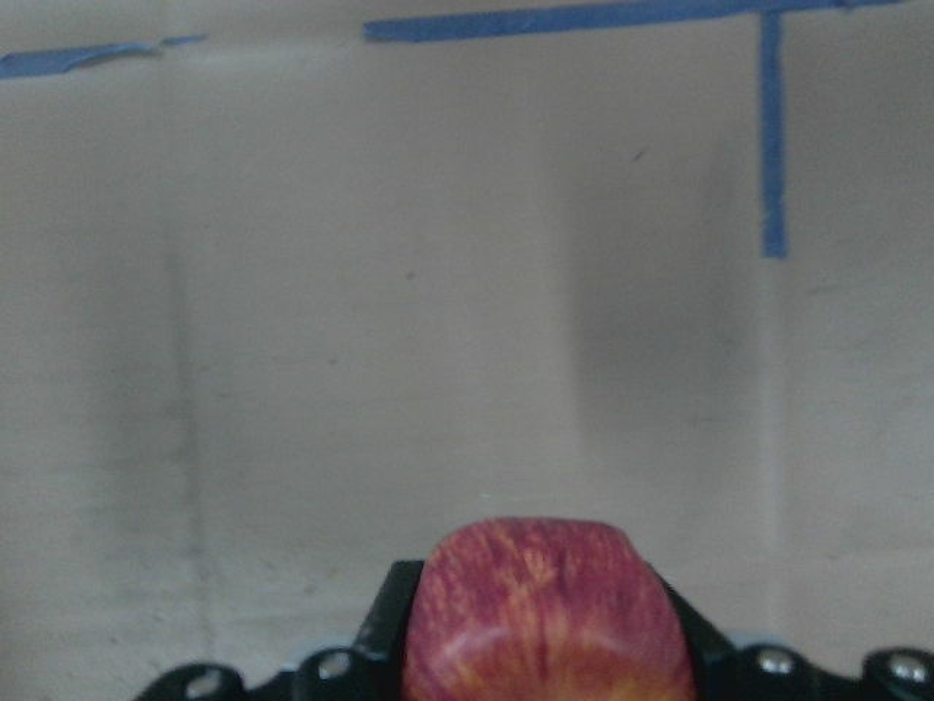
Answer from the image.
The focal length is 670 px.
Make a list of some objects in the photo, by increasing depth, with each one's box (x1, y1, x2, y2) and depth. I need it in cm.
1. blue tape strip: [0, 35, 207, 80]; 27.0 cm
2. blue tape strip: [760, 13, 788, 258]; 27.9 cm

